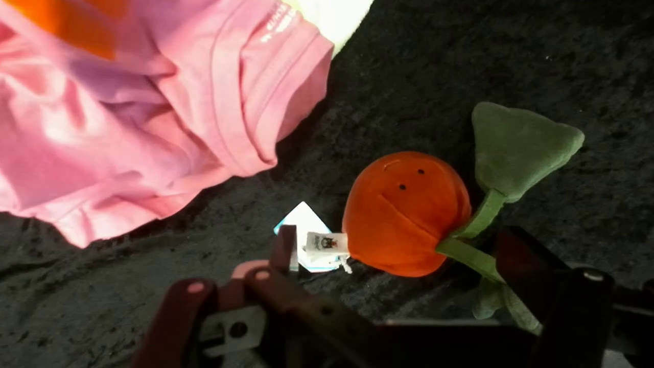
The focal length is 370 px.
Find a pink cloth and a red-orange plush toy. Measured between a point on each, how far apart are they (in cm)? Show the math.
Pink cloth: pixel (133, 129), depth ≈ 17.2 cm
Red-orange plush toy: pixel (407, 207), depth ≈ 20.3 cm
Gap across the image ≈ 13.8 cm
Depth gap = 20.3 - 17.2 = 3.1 cm
Total distance = sqrt(gap across the image^2 + depth gap^2) = sqrt(13.8^2 + 3.1^2) = 14.1 cm
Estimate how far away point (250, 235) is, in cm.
28.6
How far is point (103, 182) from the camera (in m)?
0.188
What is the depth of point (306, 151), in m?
0.272
